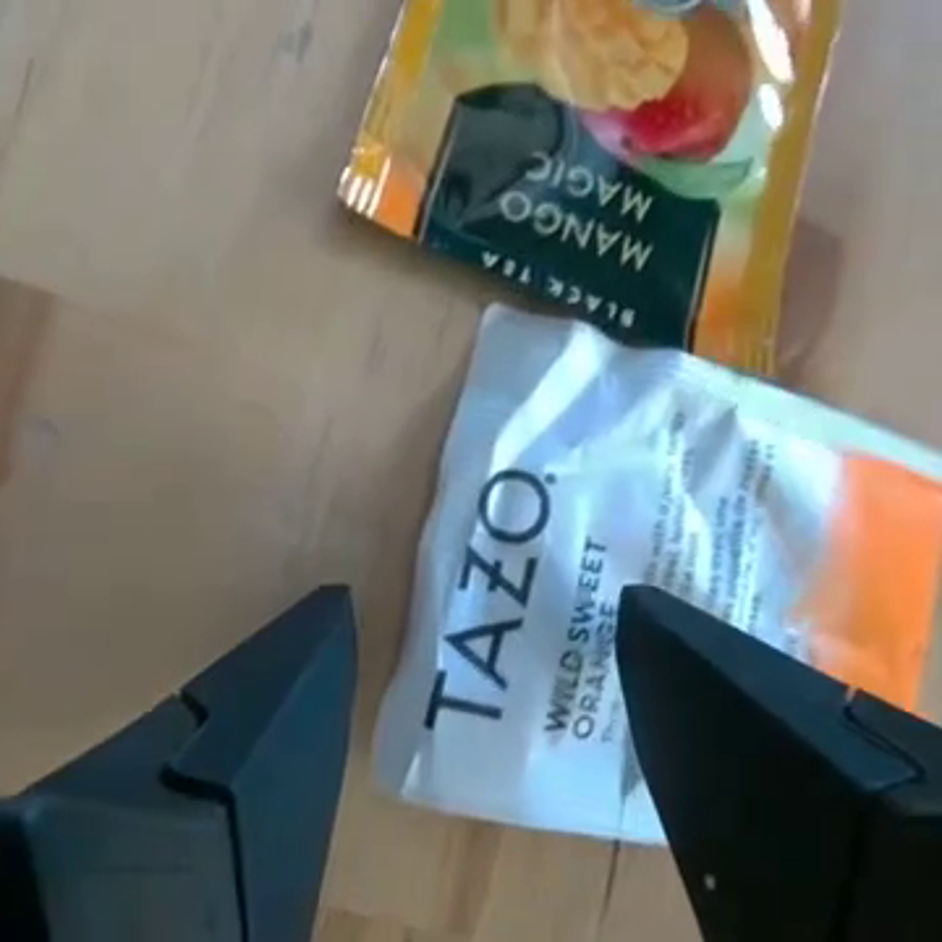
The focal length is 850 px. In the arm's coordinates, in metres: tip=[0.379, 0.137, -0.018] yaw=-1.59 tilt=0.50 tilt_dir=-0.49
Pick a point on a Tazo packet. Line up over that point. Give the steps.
Tazo packet: at (587, 498)
Going straight down, the gripper lands at: (501, 616)
Offset right in the image ~ 0.007 m
Offset up in the image ~ 0.015 m
Image right, in the arm's axes = (cos(yaw), sin(yaw)) = (cos(-1.59), sin(-1.59)) = (-0.019, -1.000)
Image up, in the arm's axes = (-sin(yaw), cos(yaw)) = (1.000, -0.019)
Move = offset right * image right + offset up * image up = 0.007 * (-0.019, -1.000) + 0.015 * (1.000, -0.019) = (0.015, -0.007) m
Target = tip + move = (0.379, 0.137) + (0.015, -0.007) = (0.394, 0.130) m
Distance to move = sqrt(0.015**2 + (-0.007)**2) = 0.017 m
Lined up before moving (within 0.02 m)? 0.017 < 0.02, so yes
